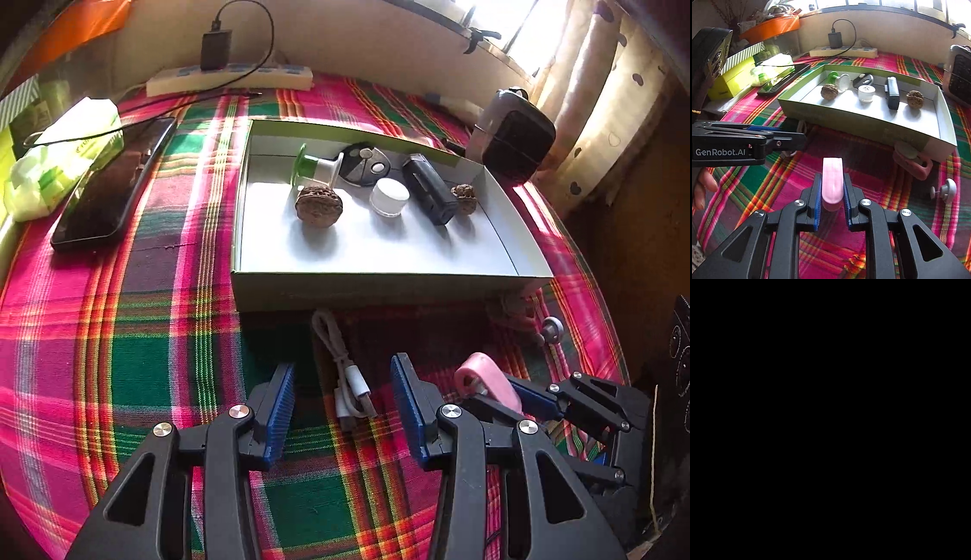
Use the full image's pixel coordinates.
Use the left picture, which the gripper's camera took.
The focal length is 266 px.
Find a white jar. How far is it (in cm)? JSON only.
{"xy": [389, 196], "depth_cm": 17.8}
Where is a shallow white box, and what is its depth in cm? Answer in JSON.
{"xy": [376, 276], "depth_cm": 12.0}
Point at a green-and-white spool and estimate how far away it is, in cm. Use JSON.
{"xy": [315, 169], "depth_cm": 16.6}
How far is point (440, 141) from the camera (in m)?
0.329
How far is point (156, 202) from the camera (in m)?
0.146
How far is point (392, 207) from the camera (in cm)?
18.4
